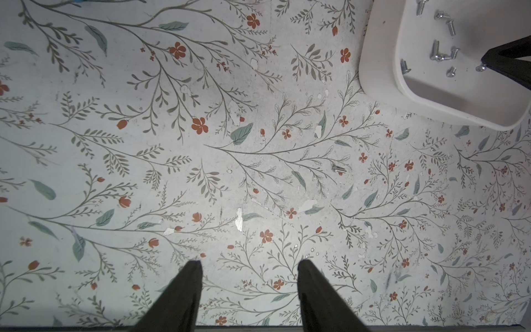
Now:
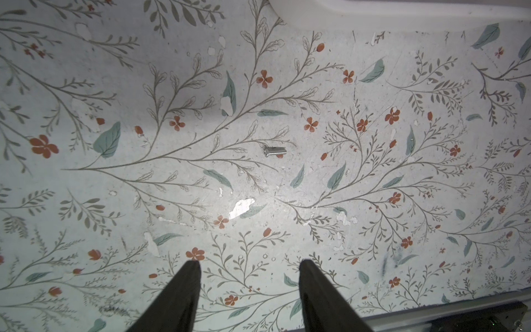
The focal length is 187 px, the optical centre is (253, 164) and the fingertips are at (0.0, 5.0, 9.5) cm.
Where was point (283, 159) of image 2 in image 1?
[341, 176]
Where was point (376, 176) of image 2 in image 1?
[394, 205]
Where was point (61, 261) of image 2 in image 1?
[170, 216]
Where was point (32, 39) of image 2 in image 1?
[224, 59]
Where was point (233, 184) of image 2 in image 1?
[307, 186]
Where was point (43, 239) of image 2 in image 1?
[166, 194]
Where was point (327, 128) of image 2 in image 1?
[371, 162]
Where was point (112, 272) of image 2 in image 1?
[202, 236]
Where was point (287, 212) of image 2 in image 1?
[335, 217]
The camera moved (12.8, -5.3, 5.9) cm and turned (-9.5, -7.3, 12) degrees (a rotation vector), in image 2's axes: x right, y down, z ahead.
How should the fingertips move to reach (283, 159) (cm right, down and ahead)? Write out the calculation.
In image 1: (341, 176)
Lens distortion: small
With the camera's turn undone = (341, 176) rotated by (9.5, 7.3, -12) degrees = (371, 122)
Shift in x = 371 − 283 = 88 px
Pixels from centre = 371 − 253 = 118 px
Depth = (focal length × move right − pixels from centre × move ahead) ÷ shift = (187 × 12.8 − 118 × 5.9) ÷ 88 = (2393.6 − 696.2) ÷ 88 = 1697.4 ÷ 88 = 19.3 cm
Right of the camera = (x − centre x) × depth ÷ focal length = (283 − 253) × 19.3 ÷ 187 = 3.1 cm
Down from the camera = (y − centre y) × depth ÷ focal length = (159 − 164) × 19.3 ÷ 187 = -0.5 cm
From the fingertips = (right, down, depth) − fingertips = (3.1, -0.5, 19.3) − (0.0, 5.0, 9.5) = (3.1, -5.5, 9.8) cm
Between the fingers? no
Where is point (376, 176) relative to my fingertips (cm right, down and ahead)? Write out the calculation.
In image 1: (394, 205)
Lens distortion: small
With the camera's turn undone = (394, 205) rotated by (9.5, 7.3, -12) degrees = (437, 141)
Shift in x = 437 − 376 = 61 px
Pixels from centre = 437 − 253 = 184 px
Depth = (focal length × move right − pixels from centre × move ahead) ÷ shift = (187 × 12.8 − 184 × 5.9) ÷ 61 = (2393.6 − 1085.6) ÷ 61 = 1308 ÷ 61 = 21.4 cm
Right of the camera ≈ 14.3 cm
Down from the camera ≈ 1.3 cm
From the fingertips = (right, down, depth) − fingertips = (14.3, 1.3, 21.4) − (0.0, 5.0, 9.5) = (14.3, -3.7, 11.9) cm
Between the fingers? no
